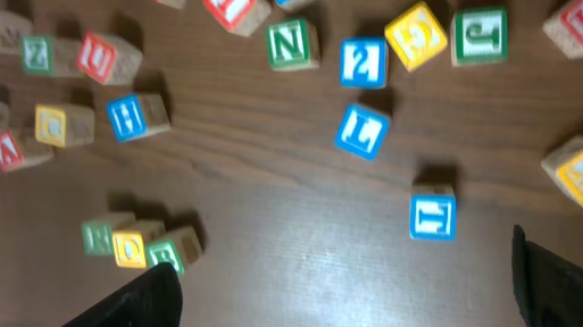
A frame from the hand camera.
**Am I supposed to move up or down in my camera frame to point at the cube seen at (414,32)?
[A] up
[B] down**
[A] up

**The yellow block seen at (50,119) — left of the gripper or not?
[A] Yes
[B] No**
[A] Yes

**What's the along-axis gap between the gripper tips and the yellow block seen at (50,119)?
[A] 8.4 inches
[B] 4.2 inches**
[A] 8.4 inches

**I need to know whether the blue block seen at (366,125) is less than 10 inches from the hand's fingertips.
[A] No
[B] Yes**
[B] Yes

